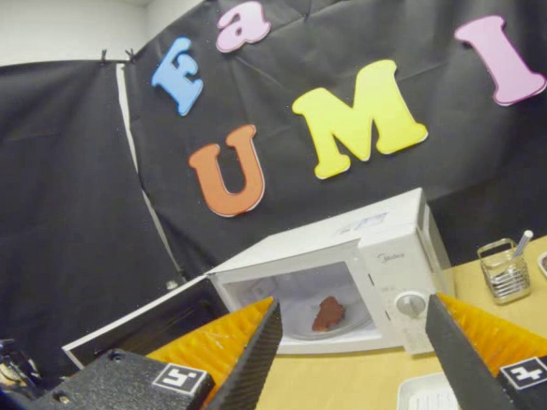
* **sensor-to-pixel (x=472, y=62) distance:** 58.5 cm
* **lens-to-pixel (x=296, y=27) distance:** 86.5 cm
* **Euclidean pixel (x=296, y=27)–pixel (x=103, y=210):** 109.0 cm
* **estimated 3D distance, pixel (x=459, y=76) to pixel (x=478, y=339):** 80.4 cm
